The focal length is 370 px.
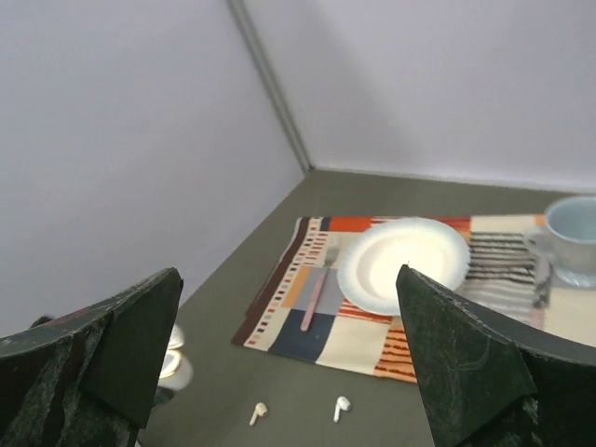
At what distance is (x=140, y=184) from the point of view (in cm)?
72.7

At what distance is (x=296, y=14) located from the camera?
2.442ft

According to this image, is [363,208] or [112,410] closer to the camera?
[112,410]

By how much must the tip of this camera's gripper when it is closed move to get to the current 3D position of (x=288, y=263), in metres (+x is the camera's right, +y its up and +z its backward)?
(-0.016, -0.054, -0.598)

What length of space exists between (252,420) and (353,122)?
2.117 feet

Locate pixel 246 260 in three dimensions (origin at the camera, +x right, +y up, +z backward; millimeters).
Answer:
(-114, -75, -810)

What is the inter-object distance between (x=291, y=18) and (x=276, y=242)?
477mm

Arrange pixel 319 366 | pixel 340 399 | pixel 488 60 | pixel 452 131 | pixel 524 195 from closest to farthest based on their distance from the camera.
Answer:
pixel 340 399 < pixel 319 366 < pixel 488 60 < pixel 524 195 < pixel 452 131

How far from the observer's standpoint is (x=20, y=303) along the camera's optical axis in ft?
2.016

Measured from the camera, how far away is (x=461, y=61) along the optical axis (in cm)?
61.1

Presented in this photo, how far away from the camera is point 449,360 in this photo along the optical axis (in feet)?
0.332

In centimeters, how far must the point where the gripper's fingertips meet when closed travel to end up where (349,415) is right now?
40.4

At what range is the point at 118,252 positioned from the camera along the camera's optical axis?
719 mm

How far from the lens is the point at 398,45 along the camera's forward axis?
66.0 centimetres

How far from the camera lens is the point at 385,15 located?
63.6 cm

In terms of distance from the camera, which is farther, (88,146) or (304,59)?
(304,59)

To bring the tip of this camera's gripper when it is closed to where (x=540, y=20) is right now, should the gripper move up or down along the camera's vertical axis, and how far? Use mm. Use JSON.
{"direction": "up", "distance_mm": 311}

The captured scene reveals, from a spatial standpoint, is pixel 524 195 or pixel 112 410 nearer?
pixel 112 410

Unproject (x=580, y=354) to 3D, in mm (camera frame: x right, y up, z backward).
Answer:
(53, -24, -68)

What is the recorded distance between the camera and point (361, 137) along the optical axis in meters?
0.863

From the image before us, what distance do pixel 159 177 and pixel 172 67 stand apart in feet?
0.732

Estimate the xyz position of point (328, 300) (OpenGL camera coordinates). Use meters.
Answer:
(0.053, -0.128, -0.632)

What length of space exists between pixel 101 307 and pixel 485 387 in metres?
0.099

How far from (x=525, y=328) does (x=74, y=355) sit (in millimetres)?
104

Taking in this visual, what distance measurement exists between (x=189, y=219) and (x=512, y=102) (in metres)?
0.668

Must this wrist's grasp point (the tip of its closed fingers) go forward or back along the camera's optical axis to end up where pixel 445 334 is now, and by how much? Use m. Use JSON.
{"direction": "back", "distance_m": 0.046}

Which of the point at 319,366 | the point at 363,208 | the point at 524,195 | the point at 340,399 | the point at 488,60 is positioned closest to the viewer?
the point at 340,399
